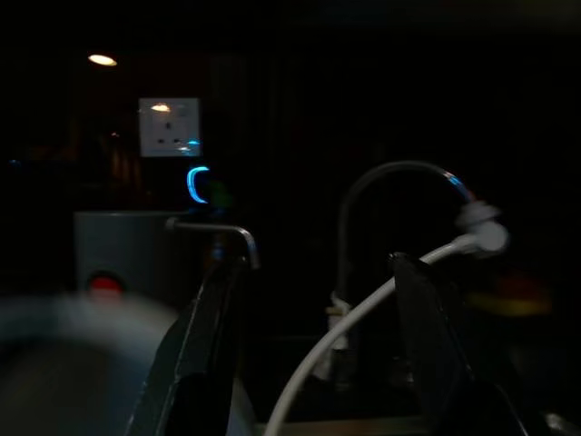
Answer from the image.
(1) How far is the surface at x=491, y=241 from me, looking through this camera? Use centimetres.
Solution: I'd estimate 36.9 centimetres.
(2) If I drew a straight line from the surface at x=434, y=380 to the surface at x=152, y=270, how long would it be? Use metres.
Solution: Around 0.350 metres.
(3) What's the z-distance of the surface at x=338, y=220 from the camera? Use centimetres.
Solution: About 48.3 centimetres.
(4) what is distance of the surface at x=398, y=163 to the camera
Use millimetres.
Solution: Its depth is about 443 millimetres.
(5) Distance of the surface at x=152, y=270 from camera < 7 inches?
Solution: no
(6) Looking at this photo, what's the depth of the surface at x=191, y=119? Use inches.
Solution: 20.2 inches.
